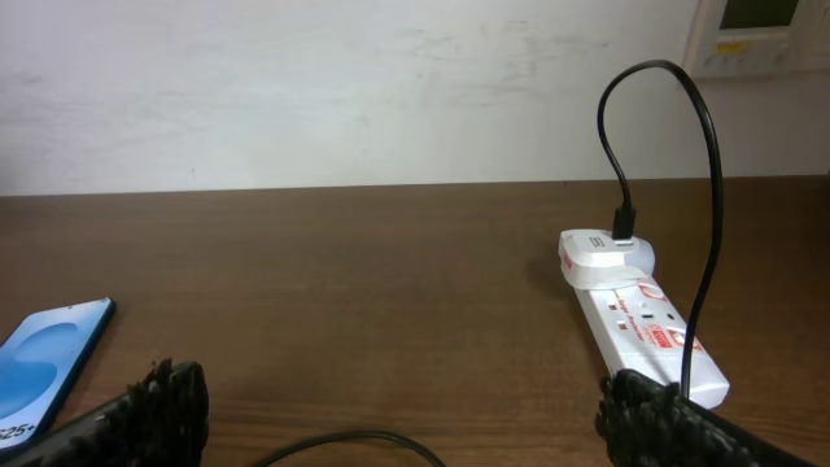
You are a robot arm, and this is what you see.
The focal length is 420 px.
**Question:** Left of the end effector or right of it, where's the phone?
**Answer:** left

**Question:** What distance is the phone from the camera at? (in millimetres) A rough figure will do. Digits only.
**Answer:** 343

